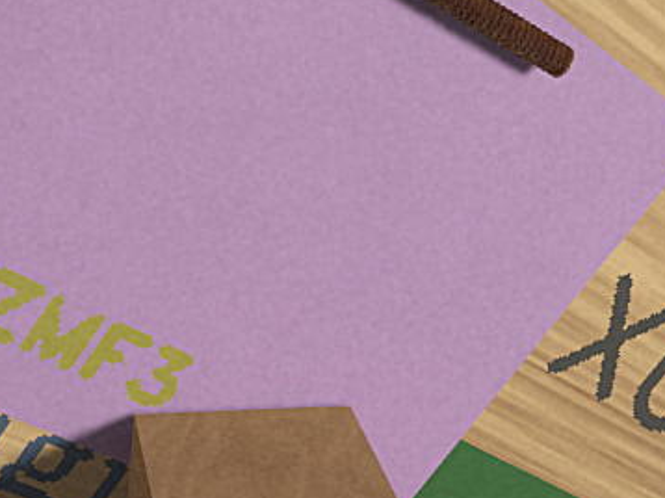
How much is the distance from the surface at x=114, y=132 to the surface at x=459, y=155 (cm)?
4.1 centimeters
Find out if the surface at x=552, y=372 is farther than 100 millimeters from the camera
yes
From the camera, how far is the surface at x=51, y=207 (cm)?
12.5 centimeters
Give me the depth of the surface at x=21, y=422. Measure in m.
0.136 meters
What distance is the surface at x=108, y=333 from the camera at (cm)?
13.4 centimeters
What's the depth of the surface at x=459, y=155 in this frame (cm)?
13.6 centimeters
